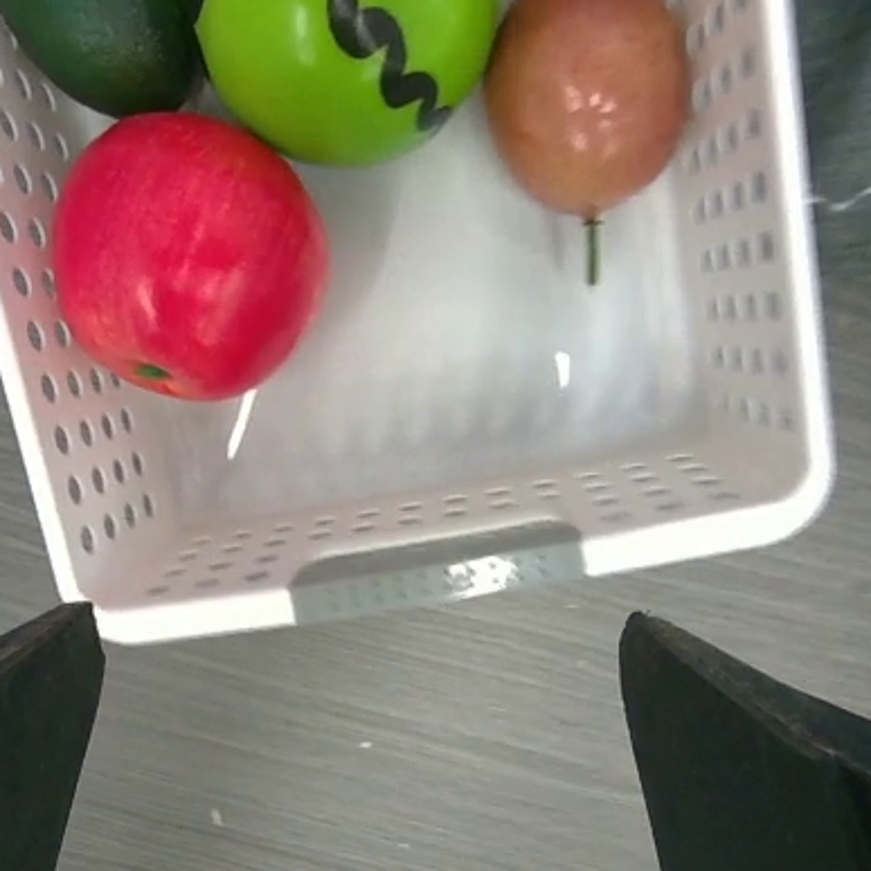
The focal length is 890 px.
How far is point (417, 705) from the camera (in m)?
0.33
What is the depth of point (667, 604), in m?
0.32
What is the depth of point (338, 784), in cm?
34.5
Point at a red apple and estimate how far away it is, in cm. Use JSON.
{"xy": [187, 239], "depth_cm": 22.7}
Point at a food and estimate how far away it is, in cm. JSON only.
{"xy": [588, 79], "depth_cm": 23.1}
